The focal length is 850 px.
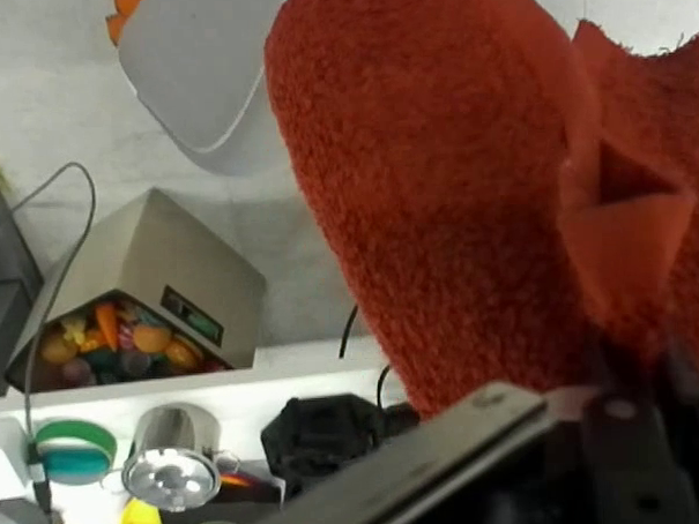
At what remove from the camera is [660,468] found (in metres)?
0.098

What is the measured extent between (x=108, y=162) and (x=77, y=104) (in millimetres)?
106

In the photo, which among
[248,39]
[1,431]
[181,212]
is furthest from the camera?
[181,212]

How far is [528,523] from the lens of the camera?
111 mm

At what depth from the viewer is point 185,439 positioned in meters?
0.916

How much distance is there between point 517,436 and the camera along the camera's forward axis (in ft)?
0.369

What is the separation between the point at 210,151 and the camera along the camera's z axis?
499 millimetres

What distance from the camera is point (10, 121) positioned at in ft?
4.818

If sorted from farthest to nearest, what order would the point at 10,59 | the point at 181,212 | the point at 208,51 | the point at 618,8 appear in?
the point at 181,212
the point at 10,59
the point at 618,8
the point at 208,51

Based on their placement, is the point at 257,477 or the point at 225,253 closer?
the point at 257,477

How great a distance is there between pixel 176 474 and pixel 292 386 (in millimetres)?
148

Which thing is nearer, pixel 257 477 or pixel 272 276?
pixel 257 477

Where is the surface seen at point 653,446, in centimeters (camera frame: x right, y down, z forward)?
(3.9, 2.4, 10.5)

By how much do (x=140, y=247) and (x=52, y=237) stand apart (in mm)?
264

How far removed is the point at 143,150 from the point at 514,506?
4.713 ft

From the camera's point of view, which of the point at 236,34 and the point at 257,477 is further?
the point at 257,477

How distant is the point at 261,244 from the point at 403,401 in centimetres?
73.9

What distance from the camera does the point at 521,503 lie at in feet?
0.363

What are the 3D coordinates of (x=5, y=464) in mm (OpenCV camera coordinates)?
(-347, 209, 933)

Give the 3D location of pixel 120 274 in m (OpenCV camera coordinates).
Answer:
(-0.334, 0.019, 1.337)

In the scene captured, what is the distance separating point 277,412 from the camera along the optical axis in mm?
939

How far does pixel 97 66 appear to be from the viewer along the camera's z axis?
1.403 meters

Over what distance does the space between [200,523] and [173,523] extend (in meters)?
0.030
